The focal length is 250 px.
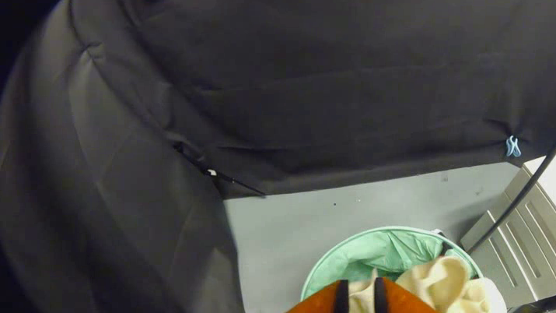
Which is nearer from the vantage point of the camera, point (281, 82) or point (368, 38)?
point (368, 38)

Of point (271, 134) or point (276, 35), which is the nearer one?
point (276, 35)

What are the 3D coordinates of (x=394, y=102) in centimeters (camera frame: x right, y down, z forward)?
(34.1, -19.3, 67.6)

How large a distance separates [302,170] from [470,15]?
875 mm

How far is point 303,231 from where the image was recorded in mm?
1082

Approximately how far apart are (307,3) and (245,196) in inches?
40.04

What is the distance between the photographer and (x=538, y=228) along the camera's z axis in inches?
12.32

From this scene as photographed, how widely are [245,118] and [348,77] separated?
366 mm

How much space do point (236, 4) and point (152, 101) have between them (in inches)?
17.76

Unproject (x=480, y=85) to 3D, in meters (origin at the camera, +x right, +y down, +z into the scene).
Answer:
(0.585, -0.269, 0.538)

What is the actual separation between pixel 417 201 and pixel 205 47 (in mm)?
1078

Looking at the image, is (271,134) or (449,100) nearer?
(449,100)

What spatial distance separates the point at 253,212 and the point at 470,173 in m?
1.110

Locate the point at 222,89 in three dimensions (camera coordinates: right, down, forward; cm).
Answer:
(-18.4, -22.8, 73.7)

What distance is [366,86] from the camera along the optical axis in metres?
0.654

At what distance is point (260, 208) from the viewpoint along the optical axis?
1226 mm

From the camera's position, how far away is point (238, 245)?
1140 mm

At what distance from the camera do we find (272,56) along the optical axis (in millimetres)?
625

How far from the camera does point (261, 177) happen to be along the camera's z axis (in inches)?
43.51

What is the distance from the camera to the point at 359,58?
22.94 inches

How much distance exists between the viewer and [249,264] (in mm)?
1063
